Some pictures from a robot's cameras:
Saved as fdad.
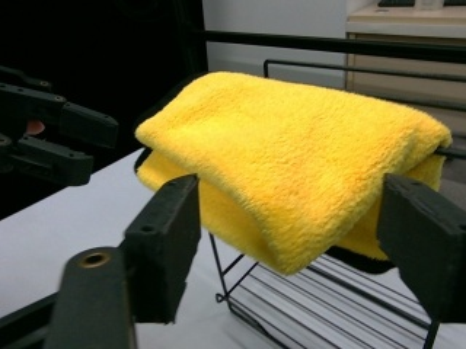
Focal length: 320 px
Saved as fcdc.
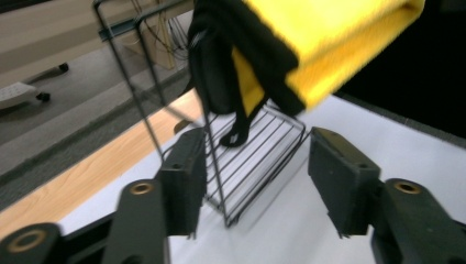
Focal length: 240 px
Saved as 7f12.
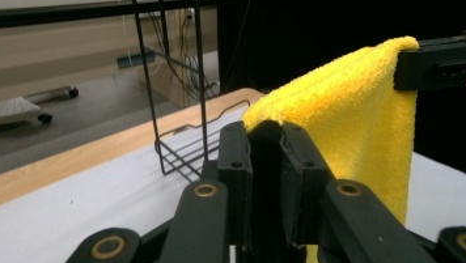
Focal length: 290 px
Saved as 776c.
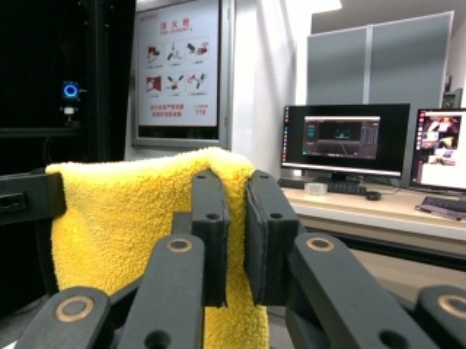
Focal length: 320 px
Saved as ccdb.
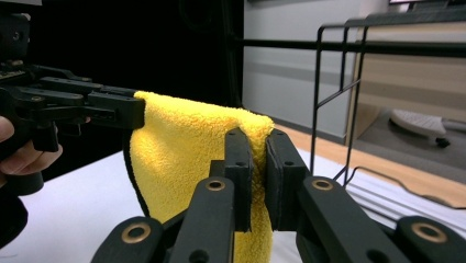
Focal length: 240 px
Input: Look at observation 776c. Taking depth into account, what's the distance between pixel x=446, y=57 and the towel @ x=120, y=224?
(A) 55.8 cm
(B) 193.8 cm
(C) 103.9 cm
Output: (B)
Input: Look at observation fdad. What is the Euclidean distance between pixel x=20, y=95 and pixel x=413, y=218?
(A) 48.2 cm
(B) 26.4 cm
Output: (B)
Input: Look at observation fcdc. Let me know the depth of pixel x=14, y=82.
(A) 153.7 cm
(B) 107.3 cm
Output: (B)
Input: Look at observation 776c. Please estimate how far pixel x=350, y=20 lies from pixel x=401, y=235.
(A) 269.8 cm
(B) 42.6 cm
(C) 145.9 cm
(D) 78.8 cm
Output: (A)
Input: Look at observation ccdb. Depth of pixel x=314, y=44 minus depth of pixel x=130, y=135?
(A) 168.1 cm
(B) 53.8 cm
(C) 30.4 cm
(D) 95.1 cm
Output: (D)
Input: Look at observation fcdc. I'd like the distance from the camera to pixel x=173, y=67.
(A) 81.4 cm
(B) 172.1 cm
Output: (B)
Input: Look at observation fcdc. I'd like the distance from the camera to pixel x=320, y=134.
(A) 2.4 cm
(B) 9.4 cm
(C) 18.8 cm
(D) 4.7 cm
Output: (B)
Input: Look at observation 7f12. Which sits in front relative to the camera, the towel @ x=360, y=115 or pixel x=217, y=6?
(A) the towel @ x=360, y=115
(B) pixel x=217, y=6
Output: (A)
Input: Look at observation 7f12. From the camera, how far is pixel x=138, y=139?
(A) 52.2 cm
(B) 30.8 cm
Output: (A)
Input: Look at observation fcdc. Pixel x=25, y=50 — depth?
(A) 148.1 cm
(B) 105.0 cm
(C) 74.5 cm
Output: (B)
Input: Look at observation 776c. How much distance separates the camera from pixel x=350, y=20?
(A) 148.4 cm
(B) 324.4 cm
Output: (B)
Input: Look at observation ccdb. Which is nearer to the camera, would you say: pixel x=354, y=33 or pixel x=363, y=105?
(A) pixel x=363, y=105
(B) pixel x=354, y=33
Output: (B)
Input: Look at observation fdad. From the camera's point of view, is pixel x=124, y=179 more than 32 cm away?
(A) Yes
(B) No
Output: (A)
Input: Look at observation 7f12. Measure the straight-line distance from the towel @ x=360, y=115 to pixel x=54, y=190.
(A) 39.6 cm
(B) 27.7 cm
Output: (A)
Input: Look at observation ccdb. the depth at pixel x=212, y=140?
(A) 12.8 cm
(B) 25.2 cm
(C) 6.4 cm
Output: (A)
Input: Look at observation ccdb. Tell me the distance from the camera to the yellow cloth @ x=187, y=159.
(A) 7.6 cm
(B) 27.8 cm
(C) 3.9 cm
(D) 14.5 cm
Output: (D)
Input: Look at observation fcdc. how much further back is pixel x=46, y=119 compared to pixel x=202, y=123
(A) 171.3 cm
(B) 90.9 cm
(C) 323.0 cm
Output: (B)
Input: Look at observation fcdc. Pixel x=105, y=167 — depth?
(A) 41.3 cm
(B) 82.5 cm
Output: (A)
